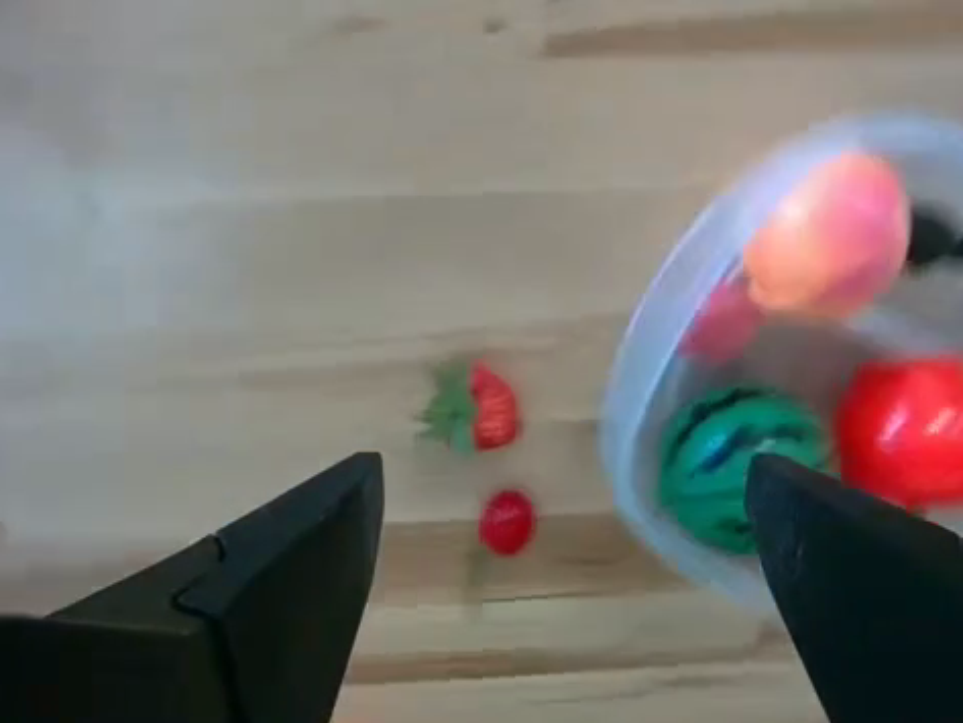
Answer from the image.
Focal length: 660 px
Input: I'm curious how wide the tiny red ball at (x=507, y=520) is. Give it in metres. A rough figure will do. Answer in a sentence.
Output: Side to side, the width of the tiny red ball at (x=507, y=520) is about 0.02 m.
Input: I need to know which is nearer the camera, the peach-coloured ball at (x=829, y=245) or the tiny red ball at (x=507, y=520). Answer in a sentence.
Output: Between the peach-coloured ball at (x=829, y=245) and the tiny red ball at (x=507, y=520), the one more in the foreground is the peach-coloured ball.
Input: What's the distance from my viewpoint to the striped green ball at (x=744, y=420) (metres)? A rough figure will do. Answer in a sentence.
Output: Measured from the camera, the striped green ball at (x=744, y=420) is 0.24 m away.
